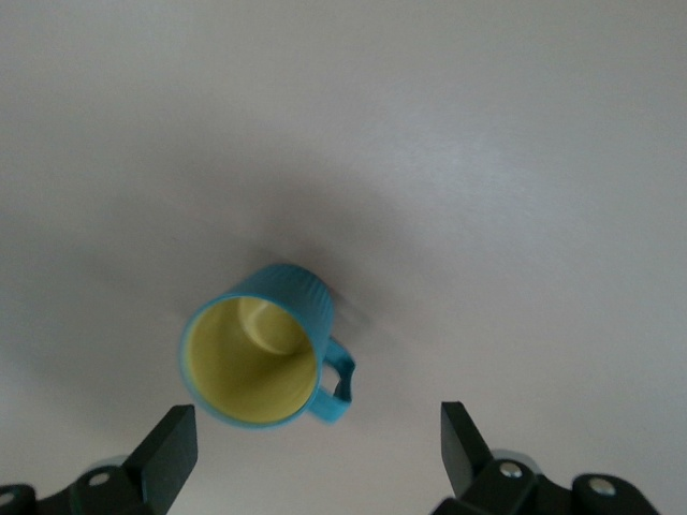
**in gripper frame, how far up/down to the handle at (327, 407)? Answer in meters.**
down 0.05

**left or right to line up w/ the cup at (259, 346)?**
left

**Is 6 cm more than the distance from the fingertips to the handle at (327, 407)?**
Nope.

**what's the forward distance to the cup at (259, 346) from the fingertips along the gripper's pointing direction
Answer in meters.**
0.16

